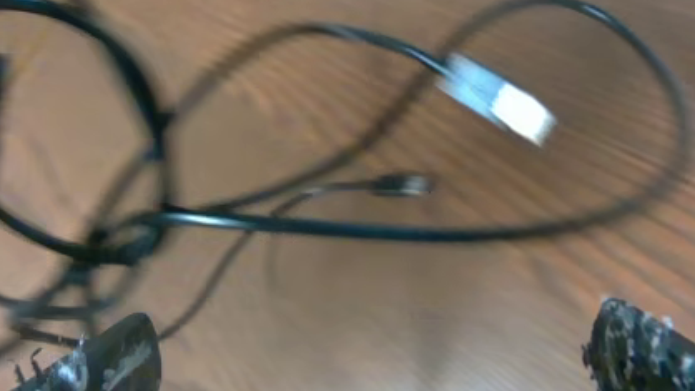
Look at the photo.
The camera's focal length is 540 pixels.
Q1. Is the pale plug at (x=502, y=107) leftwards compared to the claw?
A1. no

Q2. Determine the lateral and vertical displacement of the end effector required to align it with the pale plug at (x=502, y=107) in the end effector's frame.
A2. 3.5 inches right, 1.4 inches down

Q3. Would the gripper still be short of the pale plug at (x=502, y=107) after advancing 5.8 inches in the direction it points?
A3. yes

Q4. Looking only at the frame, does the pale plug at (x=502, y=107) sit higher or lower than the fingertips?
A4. higher

